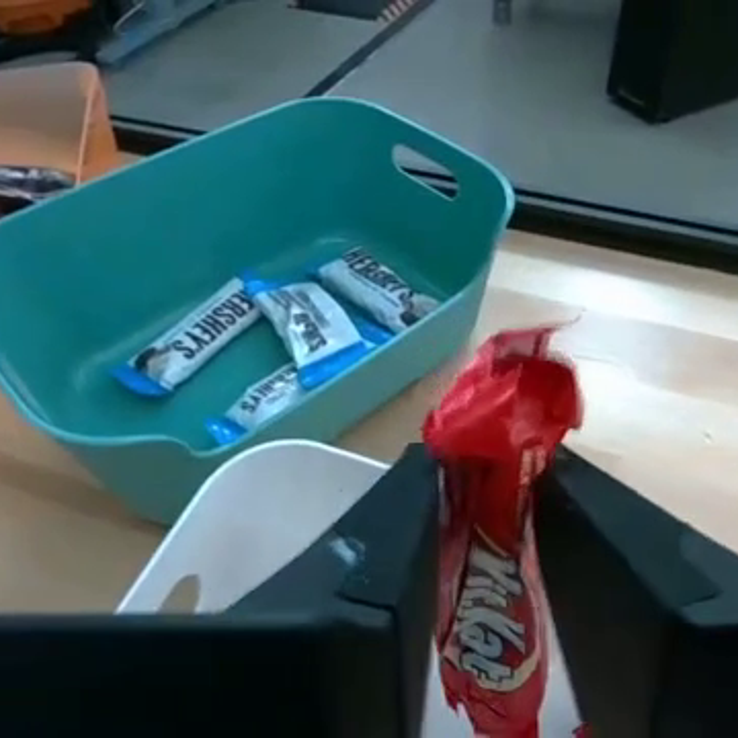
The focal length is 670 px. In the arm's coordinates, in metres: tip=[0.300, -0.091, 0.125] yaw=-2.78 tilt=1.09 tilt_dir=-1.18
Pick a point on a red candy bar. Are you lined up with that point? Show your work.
Red candy bar: at (495, 513)
Where the gripper would land if it went straight down: (500, 476)
Offset right in the image ≈ -0.002 m
Offset up in the image ≈ -0.010 m
Image right, in the arm's axes = (cos(yaw), sin(yaw)) = (cos(-2.78), sin(-2.78)) = (-0.935, -0.354)
Image up, in the arm's axes = (-sin(yaw), cos(yaw)) = (0.354, -0.935)
Move = offset right × image right + offset up × image up = -0.002 × (-0.935, -0.354) + (-0.010) × (0.354, -0.935) = (-0.002, 0.010) m
Goal = tip + move = (0.300, -0.091) + (-0.002, 0.010) = (0.298, -0.081) m
Distance to move = √((-0.002)² + 0.010²) = 0.010 m
Lined up (within 0.02 m)? 0.010 < 0.02, so yes
